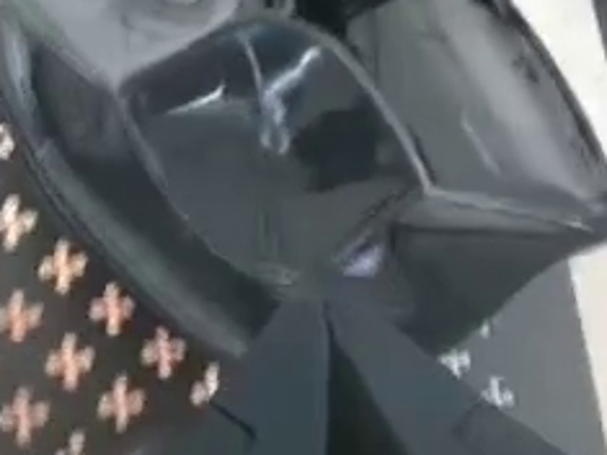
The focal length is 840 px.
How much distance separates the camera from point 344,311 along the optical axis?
0.10 metres

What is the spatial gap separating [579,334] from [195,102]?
0.10 m

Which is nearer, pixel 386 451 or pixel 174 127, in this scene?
pixel 386 451

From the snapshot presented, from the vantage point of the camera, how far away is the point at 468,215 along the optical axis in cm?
13.0

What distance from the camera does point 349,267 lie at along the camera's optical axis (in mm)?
126

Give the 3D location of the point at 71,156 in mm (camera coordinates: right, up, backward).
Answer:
(-34, 10, -121)

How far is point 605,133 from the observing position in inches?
57.85

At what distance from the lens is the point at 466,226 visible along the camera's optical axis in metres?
0.13

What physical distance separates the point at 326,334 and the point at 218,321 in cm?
3.5

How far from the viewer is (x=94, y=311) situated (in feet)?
0.47

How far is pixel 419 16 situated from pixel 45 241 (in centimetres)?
7.4

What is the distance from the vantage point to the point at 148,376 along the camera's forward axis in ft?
0.47

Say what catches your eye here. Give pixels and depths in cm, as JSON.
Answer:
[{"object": "glossy black teardrop plate", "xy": [290, 107], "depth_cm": 12.8}]

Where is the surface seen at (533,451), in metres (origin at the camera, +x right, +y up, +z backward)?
(0.018, -0.018, -0.070)

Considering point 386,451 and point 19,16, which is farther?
point 19,16

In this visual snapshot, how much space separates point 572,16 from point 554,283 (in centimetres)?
144.5

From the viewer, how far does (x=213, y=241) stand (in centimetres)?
12.1

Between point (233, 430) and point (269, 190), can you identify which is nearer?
point (233, 430)
